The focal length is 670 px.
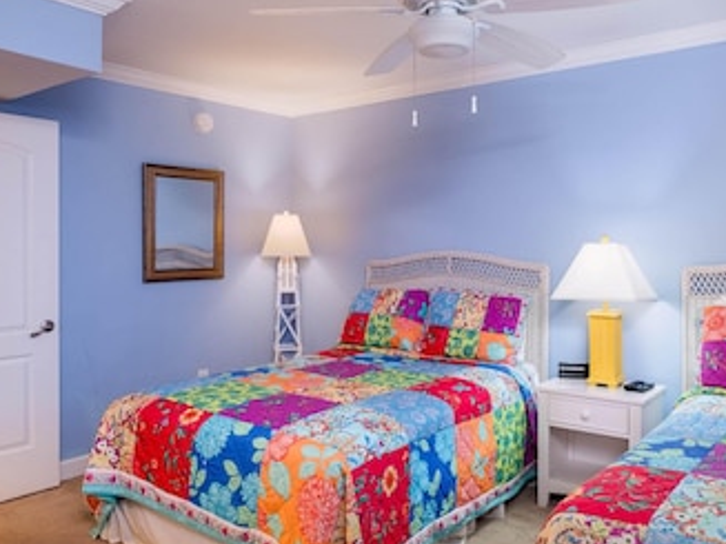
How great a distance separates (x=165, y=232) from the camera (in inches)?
185

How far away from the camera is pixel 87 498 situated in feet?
10.8

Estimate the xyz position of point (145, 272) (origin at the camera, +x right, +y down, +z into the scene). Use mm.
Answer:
(-1411, 6, 4598)

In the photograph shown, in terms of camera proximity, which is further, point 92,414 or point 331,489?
point 92,414

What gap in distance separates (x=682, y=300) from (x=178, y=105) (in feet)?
11.4

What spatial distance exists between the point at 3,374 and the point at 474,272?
9.10 feet

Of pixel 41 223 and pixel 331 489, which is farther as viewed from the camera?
pixel 41 223

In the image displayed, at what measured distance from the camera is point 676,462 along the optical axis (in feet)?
6.35

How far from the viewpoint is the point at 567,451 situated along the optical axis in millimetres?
3475

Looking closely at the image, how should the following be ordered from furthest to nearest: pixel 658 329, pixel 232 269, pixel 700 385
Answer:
pixel 232 269, pixel 658 329, pixel 700 385

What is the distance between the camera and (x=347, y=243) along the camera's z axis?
16.7ft

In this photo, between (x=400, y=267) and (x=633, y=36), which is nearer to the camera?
(x=633, y=36)

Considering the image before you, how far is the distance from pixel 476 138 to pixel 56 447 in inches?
124

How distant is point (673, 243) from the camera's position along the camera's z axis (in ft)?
11.4

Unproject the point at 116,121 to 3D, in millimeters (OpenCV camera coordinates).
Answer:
(-1529, -945, 4439)

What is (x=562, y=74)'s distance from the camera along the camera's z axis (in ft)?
12.7

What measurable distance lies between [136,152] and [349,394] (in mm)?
2457

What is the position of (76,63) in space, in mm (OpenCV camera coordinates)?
(-1242, -913, 3122)

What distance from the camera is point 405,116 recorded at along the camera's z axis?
471 cm

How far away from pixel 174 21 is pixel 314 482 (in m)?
2.45

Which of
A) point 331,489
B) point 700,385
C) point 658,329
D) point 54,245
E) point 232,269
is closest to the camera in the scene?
point 331,489

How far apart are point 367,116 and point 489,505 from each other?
294cm

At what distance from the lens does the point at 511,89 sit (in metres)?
4.12
